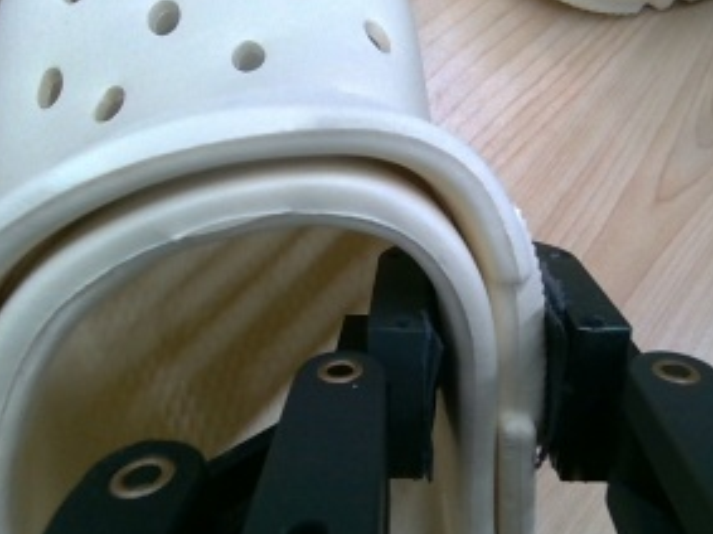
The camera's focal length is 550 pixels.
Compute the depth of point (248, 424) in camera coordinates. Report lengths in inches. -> 5.8 in
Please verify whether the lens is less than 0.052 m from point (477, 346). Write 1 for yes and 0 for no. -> 0
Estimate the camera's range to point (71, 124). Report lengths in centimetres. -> 9.7 cm
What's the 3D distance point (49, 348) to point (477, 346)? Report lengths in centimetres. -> 6.2 cm
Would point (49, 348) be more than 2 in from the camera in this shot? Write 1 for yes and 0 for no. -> 1
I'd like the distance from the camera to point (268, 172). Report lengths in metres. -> 0.076 m
